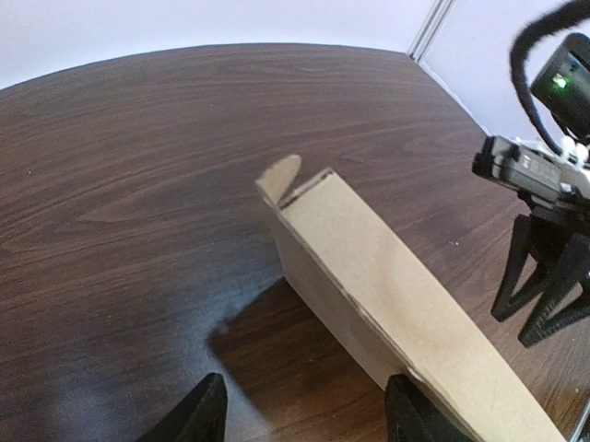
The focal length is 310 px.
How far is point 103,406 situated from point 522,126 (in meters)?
0.693

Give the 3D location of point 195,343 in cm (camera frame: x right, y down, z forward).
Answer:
(-7.1, 7.5, 18.9)

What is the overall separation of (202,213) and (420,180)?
0.843 feet

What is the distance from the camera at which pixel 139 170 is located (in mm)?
239

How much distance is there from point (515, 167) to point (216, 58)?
0.376 metres

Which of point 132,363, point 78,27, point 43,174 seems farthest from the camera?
point 78,27

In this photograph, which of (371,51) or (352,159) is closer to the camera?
(352,159)

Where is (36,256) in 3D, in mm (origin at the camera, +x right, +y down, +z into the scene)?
(-200, 19, 173)

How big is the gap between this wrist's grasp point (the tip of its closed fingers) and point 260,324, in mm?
122

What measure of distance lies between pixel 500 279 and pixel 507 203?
16.2 cm

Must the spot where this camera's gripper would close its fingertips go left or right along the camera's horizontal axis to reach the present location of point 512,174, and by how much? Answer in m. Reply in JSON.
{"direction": "right", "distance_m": 0.109}

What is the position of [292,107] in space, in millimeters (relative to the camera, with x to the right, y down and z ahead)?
(-12, -146, 348)

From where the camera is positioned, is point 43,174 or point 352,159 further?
point 352,159

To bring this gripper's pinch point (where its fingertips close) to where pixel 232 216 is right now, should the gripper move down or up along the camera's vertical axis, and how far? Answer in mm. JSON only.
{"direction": "up", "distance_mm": 64}

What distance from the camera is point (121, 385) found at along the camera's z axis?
15.7cm

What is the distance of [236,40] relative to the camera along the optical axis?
0.403 meters

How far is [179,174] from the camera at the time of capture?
0.823ft

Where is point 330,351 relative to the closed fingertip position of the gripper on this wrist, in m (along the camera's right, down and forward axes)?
(0.019, 0.036, 0.123)

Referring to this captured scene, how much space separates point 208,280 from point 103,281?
0.078 metres

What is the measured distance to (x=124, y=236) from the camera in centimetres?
20.8

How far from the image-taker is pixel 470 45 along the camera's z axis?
0.481 m

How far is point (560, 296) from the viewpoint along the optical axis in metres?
0.139

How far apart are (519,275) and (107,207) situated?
31.6 centimetres

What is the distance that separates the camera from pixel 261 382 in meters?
0.189

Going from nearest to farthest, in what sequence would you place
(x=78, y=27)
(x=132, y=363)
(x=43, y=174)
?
(x=132, y=363), (x=43, y=174), (x=78, y=27)

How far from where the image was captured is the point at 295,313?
22.3cm

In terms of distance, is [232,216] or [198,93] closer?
[232,216]
